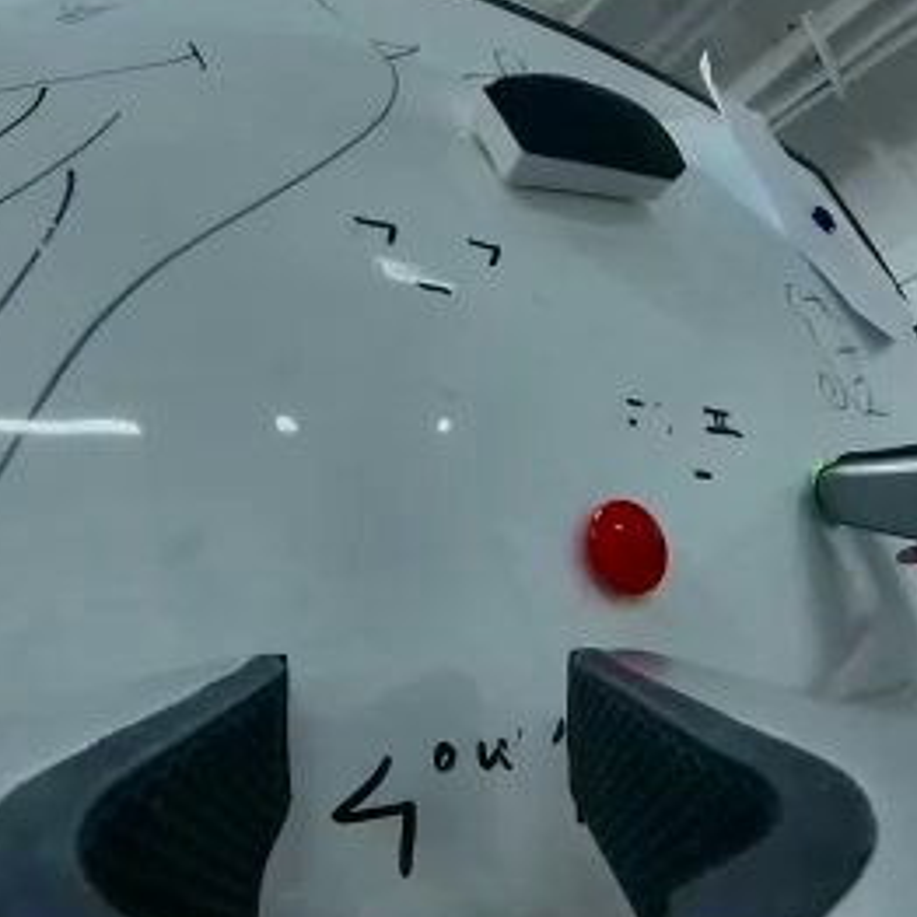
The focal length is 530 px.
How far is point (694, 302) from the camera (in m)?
0.25
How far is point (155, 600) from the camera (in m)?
0.11
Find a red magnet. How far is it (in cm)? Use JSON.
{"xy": [624, 547], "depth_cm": 15.2}
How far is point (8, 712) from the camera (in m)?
0.08
